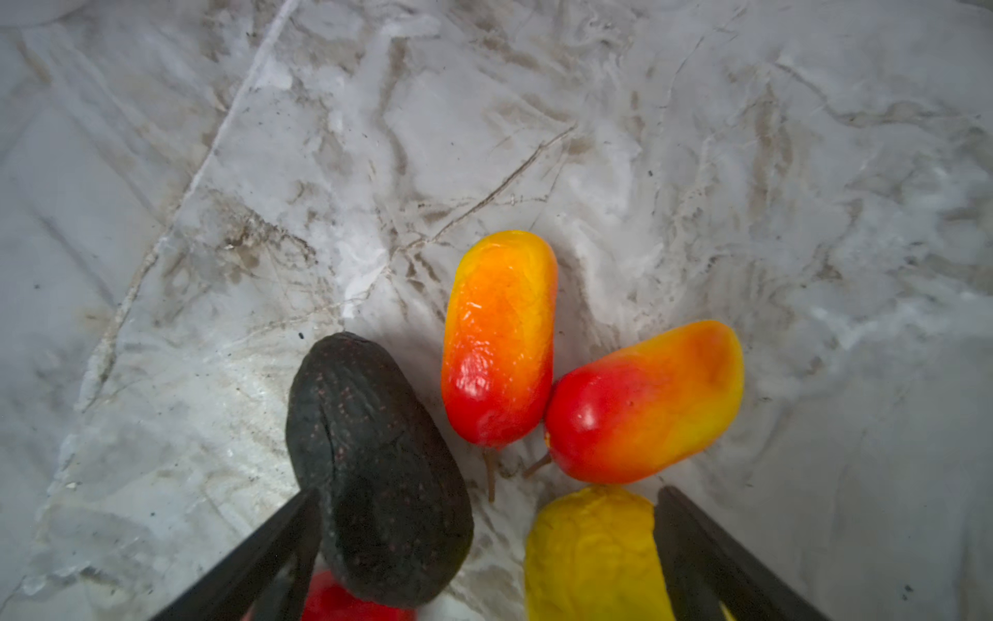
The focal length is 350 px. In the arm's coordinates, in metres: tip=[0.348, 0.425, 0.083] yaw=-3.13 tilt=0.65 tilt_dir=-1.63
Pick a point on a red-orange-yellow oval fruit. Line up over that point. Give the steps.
Red-orange-yellow oval fruit: at (639, 408)
Going straight down, the gripper lands at: (479, 455)
Gap right in the picture ≈ 0.053 m
Gap up in the picture ≈ 0.021 m
Picture right, in the arm's axes = (cos(yaw), sin(yaw)) = (cos(-3.13), sin(-3.13)) = (-1.000, -0.012)
Picture up, in the arm's axes = (-sin(yaw), cos(yaw)) = (0.012, -1.000)
Move = gap right × picture right + gap up × picture up = 0.053 × (-1.000, -0.012) + 0.021 × (0.012, -1.000) = (-0.053, -0.022) m
Goal = tip + move = (0.348, 0.425) + (-0.053, -0.022) = (0.295, 0.403) m
Length of the move = √((-0.053)² + (-0.022)²) = 0.057 m
Lined up already (within 0.02 m)? 0.057 ≥ 0.02, so no
